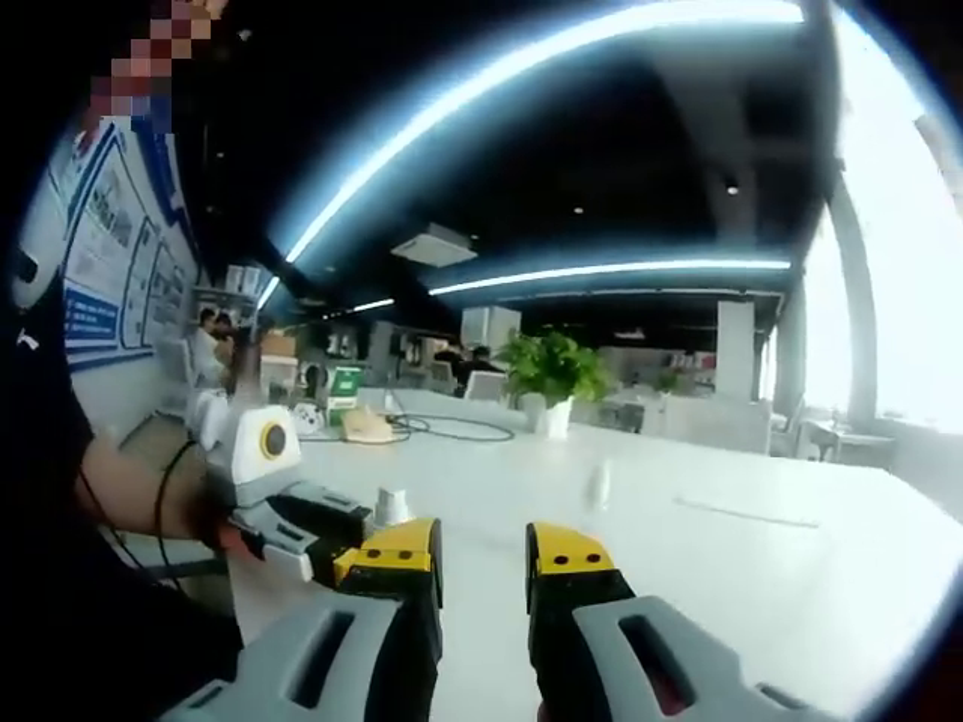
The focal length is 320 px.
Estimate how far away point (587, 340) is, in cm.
531.9
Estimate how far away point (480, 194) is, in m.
2.82
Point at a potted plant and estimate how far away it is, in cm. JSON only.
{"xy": [552, 372], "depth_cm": 88.7}
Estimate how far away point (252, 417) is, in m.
0.17
